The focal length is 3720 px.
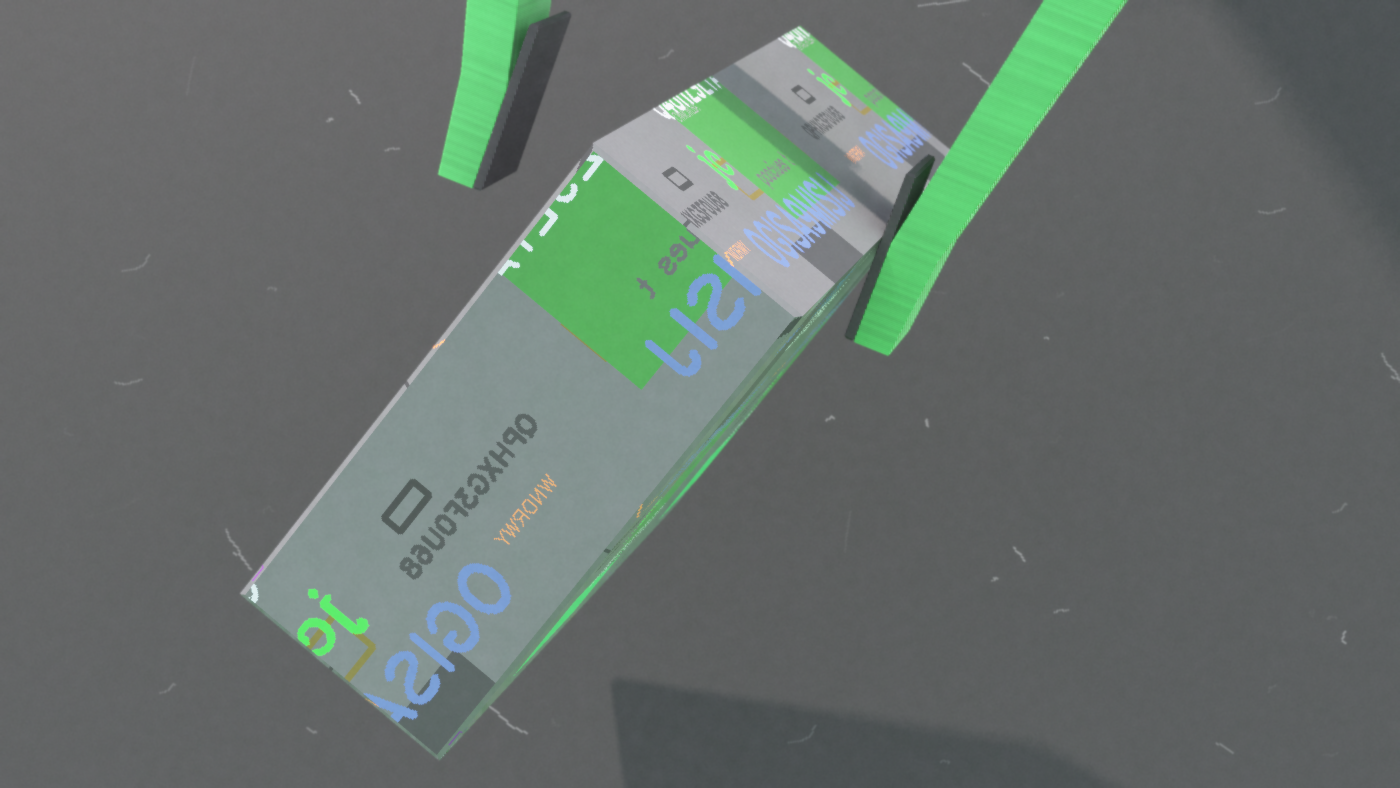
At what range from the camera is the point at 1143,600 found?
74.3cm

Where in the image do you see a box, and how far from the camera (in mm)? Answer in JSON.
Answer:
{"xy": [591, 382], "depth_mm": 539}

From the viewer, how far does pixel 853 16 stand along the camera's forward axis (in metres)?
0.78

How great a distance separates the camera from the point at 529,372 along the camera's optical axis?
0.54 meters

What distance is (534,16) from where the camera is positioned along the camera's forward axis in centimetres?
61.9

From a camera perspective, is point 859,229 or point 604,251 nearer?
point 604,251

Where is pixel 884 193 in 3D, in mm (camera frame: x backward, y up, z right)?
(-629, 34, 31)

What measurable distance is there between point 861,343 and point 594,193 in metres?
0.09

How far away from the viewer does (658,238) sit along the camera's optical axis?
0.53 m

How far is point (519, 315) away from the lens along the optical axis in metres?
0.54

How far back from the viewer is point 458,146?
613mm

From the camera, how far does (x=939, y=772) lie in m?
0.73

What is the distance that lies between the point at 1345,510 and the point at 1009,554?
6.9cm

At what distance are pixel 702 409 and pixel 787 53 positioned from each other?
0.15 meters

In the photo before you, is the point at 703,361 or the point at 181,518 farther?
the point at 181,518

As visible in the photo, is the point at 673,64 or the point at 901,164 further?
the point at 673,64

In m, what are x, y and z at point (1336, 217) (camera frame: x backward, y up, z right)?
(-0.768, 0.036, 0.132)

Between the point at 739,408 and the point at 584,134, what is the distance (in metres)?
0.18
